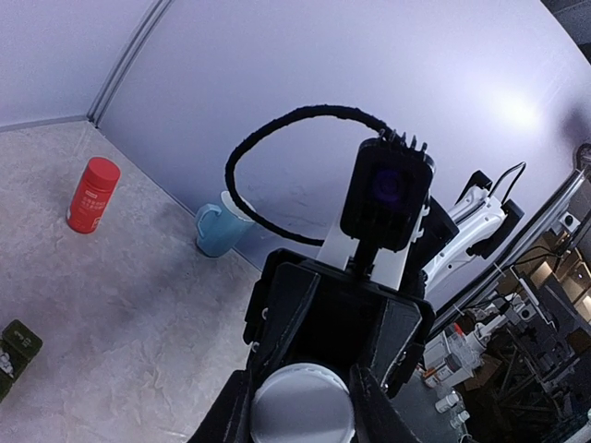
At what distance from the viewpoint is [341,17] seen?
58.7 cm

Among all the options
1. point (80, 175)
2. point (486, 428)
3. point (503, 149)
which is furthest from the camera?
point (486, 428)

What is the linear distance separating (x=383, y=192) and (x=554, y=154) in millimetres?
761

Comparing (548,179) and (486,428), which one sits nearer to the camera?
(548,179)

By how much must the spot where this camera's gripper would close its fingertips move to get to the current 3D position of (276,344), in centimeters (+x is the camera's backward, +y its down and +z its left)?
(-2.7, -0.3, 0.9)

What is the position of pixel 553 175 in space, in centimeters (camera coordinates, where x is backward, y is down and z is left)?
(-62.2, -11.3, -63.0)

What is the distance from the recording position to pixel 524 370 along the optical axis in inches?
110.67

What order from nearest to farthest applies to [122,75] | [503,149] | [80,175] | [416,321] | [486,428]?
[416,321] < [80,175] < [503,149] < [122,75] < [486,428]

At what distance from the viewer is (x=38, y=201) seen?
1.265 feet

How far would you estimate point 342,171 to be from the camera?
0.69 metres

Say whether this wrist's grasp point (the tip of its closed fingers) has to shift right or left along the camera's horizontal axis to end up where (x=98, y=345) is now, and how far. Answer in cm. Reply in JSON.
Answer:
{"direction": "left", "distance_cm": 23.2}

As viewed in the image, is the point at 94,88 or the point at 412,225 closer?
the point at 412,225

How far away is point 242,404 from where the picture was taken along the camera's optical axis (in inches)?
2.93

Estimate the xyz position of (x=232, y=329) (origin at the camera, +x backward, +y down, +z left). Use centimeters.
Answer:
(-49.9, 17.3, 10.3)

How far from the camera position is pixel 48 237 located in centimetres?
36.1

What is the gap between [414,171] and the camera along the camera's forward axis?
132mm

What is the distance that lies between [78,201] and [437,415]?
0.90 m

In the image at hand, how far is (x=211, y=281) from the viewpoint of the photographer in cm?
56.1

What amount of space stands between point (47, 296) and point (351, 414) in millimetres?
389

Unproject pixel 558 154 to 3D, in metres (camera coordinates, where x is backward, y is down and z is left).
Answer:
(-0.604, -0.164, -0.636)

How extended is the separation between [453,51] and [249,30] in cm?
44.1

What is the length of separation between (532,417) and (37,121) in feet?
13.00

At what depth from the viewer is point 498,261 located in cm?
70.1

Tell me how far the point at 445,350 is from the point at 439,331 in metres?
0.09

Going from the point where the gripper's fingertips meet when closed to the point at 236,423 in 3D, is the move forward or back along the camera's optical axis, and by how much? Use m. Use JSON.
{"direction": "back", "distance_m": 0.028}

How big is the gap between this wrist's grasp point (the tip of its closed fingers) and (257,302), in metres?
0.09

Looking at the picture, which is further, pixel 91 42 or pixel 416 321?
pixel 91 42
